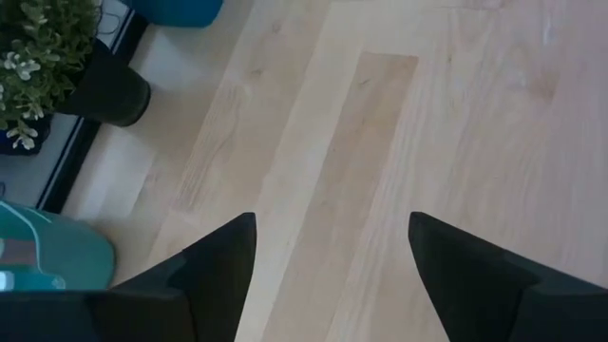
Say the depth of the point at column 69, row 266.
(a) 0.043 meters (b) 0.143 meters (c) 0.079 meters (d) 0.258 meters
(d)
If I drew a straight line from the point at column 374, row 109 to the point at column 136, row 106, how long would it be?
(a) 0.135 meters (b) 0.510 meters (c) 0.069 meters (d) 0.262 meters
(d)
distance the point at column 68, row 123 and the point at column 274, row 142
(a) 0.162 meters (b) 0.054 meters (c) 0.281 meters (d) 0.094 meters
(c)
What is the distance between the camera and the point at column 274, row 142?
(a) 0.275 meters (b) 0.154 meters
(a)
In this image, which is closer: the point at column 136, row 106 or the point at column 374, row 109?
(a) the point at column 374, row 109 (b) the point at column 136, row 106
(a)
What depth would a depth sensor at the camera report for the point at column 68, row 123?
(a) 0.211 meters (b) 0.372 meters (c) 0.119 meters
(b)
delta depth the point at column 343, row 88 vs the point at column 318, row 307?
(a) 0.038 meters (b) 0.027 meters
(a)
